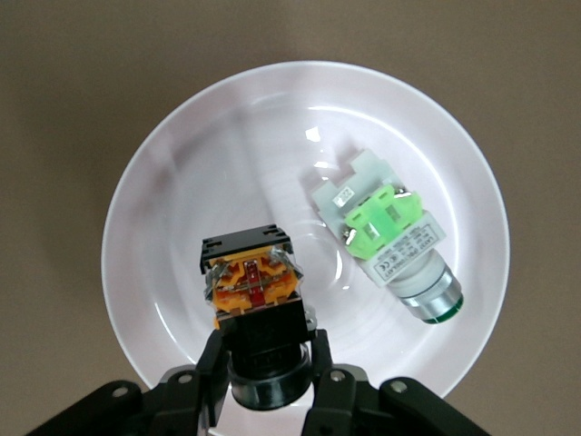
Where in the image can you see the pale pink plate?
(182, 183)
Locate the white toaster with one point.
not in this picture
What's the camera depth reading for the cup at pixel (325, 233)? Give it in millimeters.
not in this picture
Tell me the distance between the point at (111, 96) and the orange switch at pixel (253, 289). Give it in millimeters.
107 mm
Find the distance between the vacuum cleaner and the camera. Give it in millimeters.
vacuum cleaner not found
